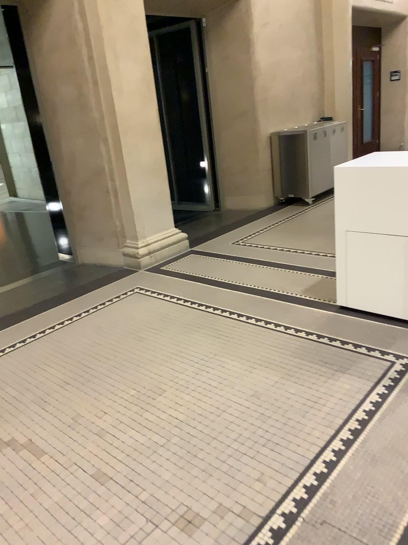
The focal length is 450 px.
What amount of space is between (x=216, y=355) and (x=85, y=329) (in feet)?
3.69

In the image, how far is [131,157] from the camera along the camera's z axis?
4398 millimetres

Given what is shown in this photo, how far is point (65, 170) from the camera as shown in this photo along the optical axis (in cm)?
458

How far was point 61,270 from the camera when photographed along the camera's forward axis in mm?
4801

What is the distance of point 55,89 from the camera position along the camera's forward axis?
4332 mm

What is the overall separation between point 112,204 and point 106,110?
0.89 metres

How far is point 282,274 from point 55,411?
7.31 feet

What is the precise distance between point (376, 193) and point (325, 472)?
1.66m

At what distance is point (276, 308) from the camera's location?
333cm

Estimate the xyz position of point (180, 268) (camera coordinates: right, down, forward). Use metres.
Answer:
(-0.22, 0.02, 4.40)

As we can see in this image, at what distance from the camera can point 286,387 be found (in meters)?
2.41

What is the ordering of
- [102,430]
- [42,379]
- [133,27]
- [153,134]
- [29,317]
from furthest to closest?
1. [153,134]
2. [133,27]
3. [29,317]
4. [42,379]
5. [102,430]

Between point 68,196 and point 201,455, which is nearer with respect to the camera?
point 201,455

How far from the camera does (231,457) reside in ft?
6.48

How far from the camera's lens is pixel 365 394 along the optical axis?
226 cm

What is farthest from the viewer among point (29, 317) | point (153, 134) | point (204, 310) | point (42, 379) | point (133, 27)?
point (153, 134)

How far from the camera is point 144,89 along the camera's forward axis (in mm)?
4328

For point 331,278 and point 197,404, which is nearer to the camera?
point 197,404

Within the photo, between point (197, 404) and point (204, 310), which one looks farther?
point (204, 310)

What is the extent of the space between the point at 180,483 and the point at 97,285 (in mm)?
2630

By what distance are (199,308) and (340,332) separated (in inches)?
42.7

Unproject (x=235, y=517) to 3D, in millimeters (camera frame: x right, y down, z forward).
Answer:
(122, 931, 1686)

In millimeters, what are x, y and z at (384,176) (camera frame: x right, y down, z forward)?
(1080, -533, 2697)
